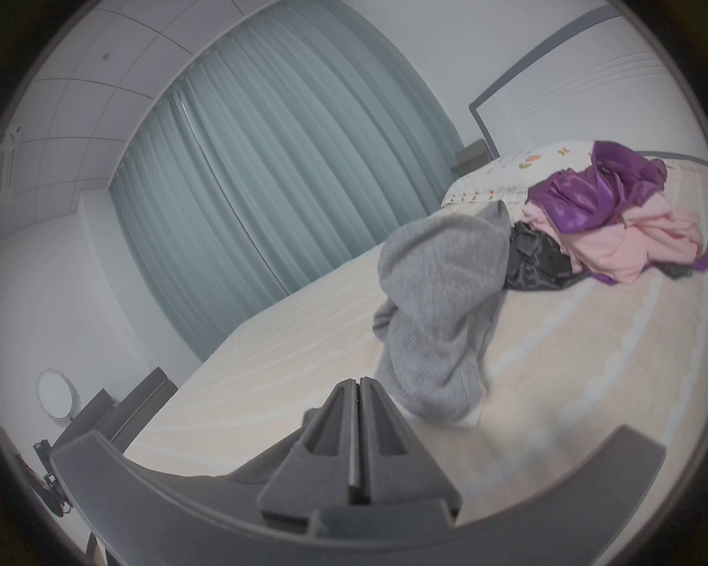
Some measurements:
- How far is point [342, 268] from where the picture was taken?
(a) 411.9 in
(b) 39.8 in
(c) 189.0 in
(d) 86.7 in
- (b)
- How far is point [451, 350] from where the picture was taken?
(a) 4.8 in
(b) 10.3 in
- (a)
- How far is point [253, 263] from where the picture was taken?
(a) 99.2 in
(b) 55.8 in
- (b)
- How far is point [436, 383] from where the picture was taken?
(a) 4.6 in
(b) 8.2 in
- (a)
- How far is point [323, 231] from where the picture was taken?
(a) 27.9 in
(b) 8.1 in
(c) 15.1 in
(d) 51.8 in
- (d)
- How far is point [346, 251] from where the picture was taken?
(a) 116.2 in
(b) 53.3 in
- (b)
